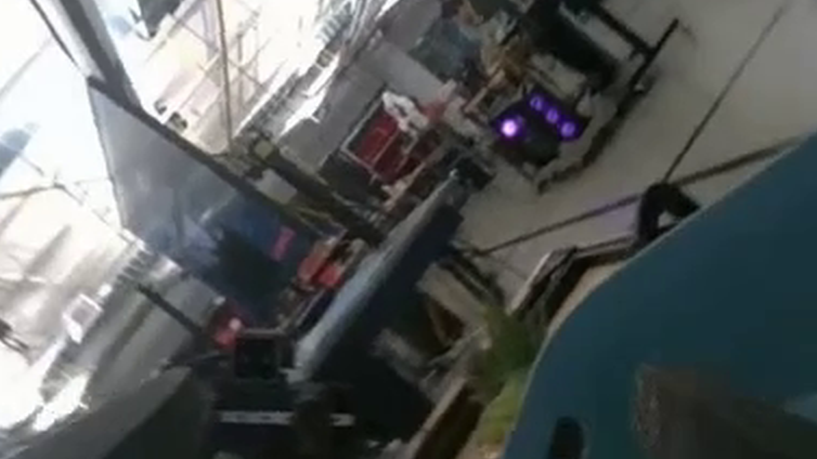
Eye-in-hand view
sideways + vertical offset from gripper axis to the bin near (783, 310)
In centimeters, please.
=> Right 20.5 centimeters, down 8.5 centimeters
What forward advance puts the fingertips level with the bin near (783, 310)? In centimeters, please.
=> Roughly 22.4 centimeters
